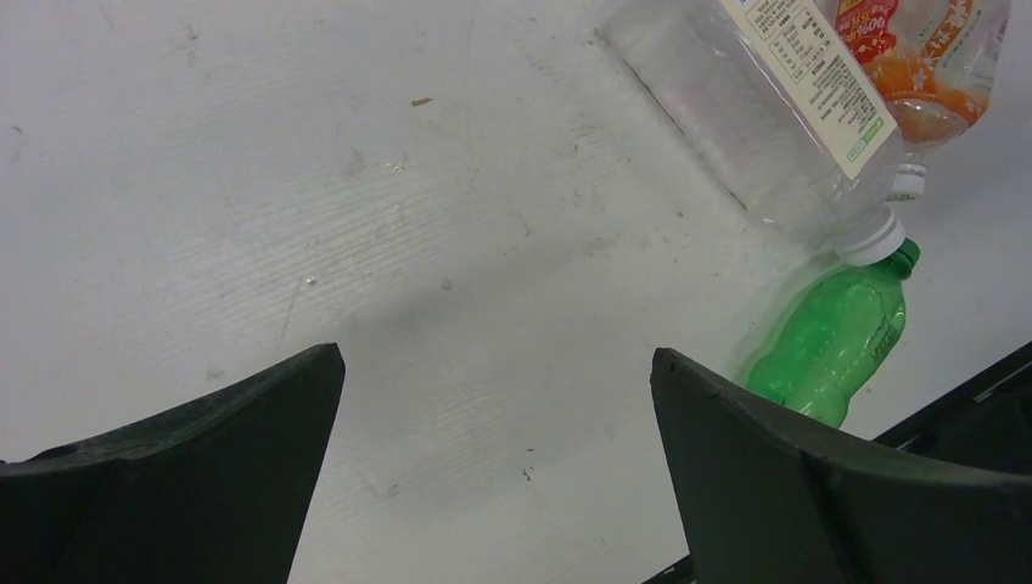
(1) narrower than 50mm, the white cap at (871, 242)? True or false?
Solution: true
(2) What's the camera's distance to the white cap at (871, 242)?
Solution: Roughly 334mm from the viewpoint.
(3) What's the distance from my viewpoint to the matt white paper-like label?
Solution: That's 284mm.
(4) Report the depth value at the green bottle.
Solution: About 342mm.
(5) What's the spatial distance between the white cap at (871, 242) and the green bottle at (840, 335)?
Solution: Looks like 62mm.
